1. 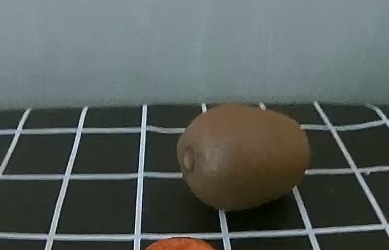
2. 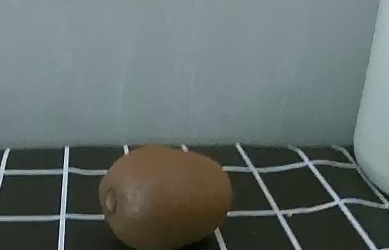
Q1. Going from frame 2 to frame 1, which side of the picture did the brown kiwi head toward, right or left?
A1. right

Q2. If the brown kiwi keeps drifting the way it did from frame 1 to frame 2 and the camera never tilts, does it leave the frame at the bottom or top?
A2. bottom

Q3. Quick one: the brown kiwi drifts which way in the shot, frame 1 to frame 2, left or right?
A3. left

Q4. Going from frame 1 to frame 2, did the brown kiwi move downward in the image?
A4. yes

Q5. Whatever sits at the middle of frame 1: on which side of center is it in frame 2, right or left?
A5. left

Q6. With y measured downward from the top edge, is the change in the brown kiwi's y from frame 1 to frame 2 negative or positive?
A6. positive

